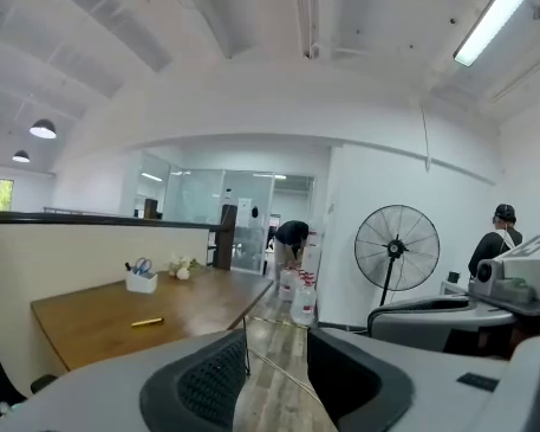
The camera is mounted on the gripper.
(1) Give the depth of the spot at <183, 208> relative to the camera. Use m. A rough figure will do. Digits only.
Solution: 4.3
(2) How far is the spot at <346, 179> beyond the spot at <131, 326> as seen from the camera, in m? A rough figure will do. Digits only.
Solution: 1.5
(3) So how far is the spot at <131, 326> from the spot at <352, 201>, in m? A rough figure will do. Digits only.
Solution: 2.0
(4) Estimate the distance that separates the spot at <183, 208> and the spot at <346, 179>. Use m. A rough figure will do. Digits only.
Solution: 3.9
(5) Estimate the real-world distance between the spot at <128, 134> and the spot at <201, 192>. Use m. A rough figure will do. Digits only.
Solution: 2.1
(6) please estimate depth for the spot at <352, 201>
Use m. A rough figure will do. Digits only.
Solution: 1.8
